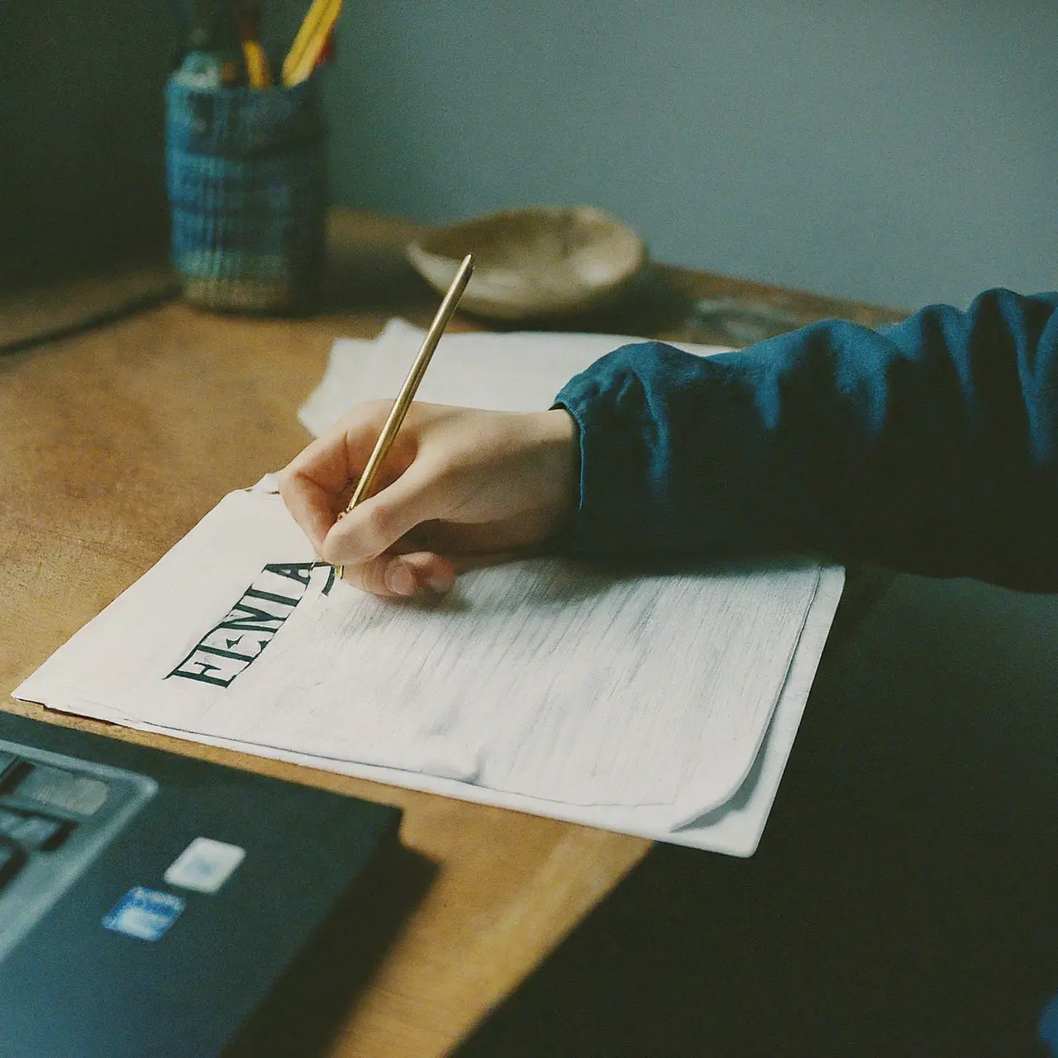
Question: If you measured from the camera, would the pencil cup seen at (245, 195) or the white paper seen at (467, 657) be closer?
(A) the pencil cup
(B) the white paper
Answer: (B)

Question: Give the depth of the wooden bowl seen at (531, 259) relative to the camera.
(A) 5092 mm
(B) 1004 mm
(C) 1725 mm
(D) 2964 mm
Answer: (B)

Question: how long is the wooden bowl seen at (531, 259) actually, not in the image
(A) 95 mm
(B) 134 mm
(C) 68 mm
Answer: (B)

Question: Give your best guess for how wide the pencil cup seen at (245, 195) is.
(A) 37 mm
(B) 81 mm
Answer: (B)

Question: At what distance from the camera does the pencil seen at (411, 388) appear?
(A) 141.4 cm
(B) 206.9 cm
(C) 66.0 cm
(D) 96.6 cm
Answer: (C)

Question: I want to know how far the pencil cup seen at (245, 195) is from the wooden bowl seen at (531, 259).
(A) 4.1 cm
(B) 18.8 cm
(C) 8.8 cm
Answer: (B)

